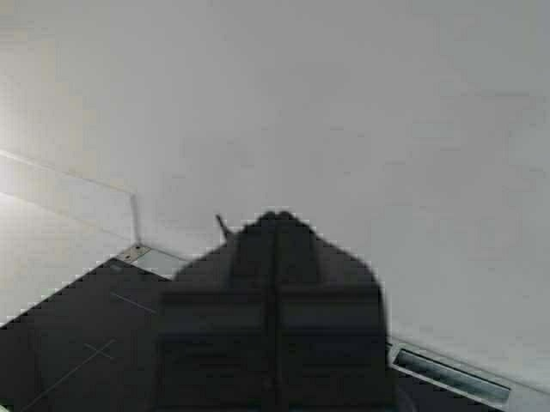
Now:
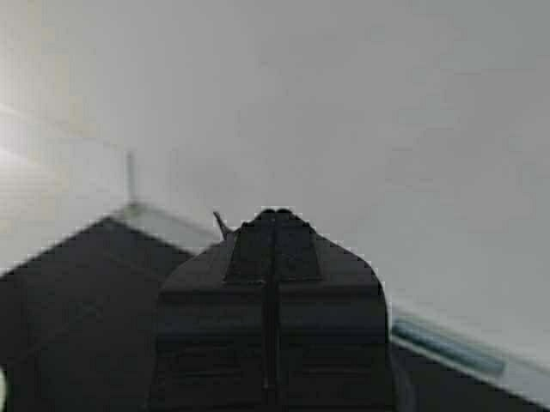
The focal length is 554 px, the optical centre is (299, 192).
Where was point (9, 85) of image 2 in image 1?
[16, 132]
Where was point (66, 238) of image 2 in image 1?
[73, 279]
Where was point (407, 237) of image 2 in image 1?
[409, 267]
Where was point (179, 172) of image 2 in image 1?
[183, 211]
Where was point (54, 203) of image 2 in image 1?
[61, 246]
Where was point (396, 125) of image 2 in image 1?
[392, 158]
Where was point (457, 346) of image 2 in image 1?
[464, 374]
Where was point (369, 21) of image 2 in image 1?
[360, 60]
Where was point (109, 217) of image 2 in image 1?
[116, 258]
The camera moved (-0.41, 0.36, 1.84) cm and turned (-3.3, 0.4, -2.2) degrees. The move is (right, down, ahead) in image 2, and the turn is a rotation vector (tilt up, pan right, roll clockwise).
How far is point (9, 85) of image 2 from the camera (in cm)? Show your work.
Same point in image 1: (16, 132)
Lens distortion: small
Corrected for the turn = (16, 132) rotated by (3.3, -0.4, 2.2) degrees = (12, 88)
Parallax in x = 12 - 9 = 3 px, too small to triangulate
Estimated depth ~ 110.7 cm
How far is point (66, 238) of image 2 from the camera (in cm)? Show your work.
Same point in image 1: (73, 279)
Lens distortion: small
Corrected for the turn = (73, 279) rotated by (3.3, -0.4, 2.2) degrees = (67, 238)
Parallax in x = 67 - 66 = 1 px, too small to triangulate
Estimated depth ~ 92.3 cm
